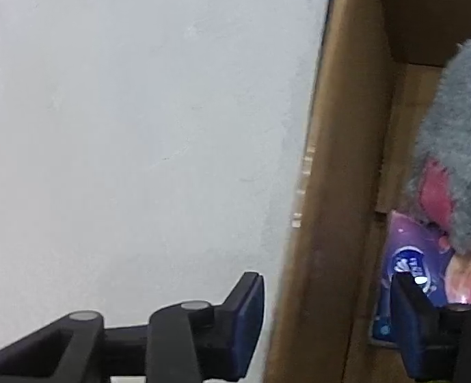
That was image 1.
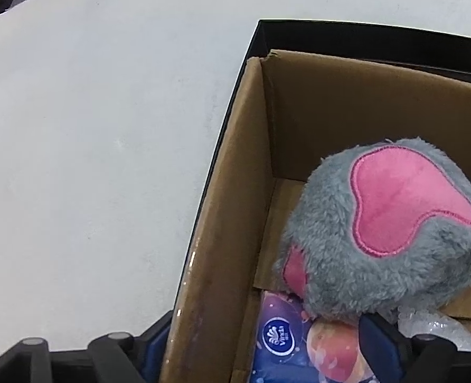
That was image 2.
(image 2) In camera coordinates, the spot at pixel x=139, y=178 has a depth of 26cm.
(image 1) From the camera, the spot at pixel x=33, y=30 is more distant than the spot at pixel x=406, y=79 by 14cm.
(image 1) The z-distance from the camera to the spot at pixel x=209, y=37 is 27cm.
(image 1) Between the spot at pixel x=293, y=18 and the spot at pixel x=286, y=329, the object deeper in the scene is the spot at pixel x=293, y=18.
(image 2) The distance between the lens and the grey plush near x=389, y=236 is 13cm.
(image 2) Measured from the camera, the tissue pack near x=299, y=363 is 15cm away.
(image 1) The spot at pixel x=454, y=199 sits 13cm from the camera.
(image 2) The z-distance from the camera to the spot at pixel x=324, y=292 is 14cm.
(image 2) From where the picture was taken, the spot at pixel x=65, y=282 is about 23cm away.
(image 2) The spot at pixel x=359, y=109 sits 16cm from the camera.
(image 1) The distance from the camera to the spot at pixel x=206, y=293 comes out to 23cm.
